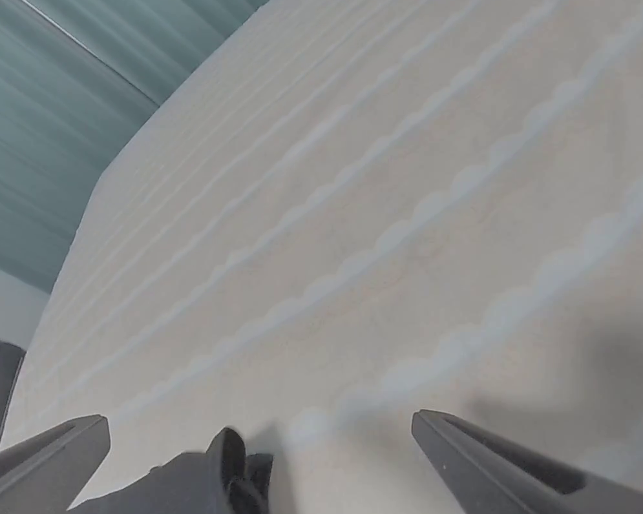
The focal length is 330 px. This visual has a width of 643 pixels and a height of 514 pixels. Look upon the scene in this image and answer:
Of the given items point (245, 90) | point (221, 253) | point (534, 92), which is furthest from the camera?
point (245, 90)

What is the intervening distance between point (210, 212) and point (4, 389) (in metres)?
2.117

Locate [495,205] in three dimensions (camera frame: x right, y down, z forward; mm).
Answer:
(93, -27, 173)

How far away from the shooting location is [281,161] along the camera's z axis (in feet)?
1.051

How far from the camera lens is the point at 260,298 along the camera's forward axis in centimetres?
24.0

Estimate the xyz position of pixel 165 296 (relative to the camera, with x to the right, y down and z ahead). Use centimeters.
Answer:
(-16.2, 4.2, 32.4)

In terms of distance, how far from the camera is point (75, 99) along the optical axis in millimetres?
1165

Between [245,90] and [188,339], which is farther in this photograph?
[245,90]

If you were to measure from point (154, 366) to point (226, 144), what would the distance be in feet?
0.994

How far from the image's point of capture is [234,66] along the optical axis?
679 millimetres

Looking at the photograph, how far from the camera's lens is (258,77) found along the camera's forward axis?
0.513m

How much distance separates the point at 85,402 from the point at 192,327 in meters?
0.206

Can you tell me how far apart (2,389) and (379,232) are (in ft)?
7.542

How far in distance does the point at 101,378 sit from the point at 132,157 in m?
0.834

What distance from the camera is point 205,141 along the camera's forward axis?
0.497m

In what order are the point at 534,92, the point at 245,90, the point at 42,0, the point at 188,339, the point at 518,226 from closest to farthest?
the point at 518,226 → the point at 534,92 → the point at 188,339 → the point at 245,90 → the point at 42,0

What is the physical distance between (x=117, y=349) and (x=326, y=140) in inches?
12.67

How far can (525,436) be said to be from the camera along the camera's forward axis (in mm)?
116

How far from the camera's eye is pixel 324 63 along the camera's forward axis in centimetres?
38.3

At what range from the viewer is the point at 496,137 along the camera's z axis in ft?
0.624

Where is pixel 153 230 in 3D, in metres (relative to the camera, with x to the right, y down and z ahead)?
(-0.240, -0.039, 0.442)

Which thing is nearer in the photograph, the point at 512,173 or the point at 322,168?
the point at 512,173

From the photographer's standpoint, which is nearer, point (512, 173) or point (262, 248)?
point (512, 173)
